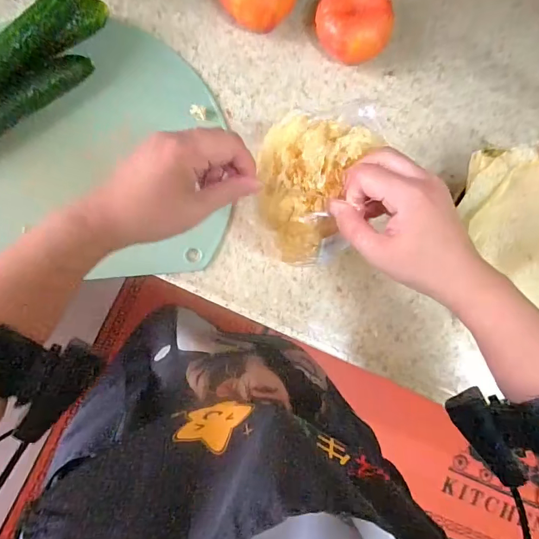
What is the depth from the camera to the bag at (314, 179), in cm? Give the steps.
Edges: (304, 112), (304, 264)
Physical size parallel to the image plane ≈ 13.1 cm
Apparent size = 264 - 112 = 152 px
Focal length ≈ 410 px
Depth = focal length × physical size / apparent size = 410 × 13.1 / 152 = 35.3 cm
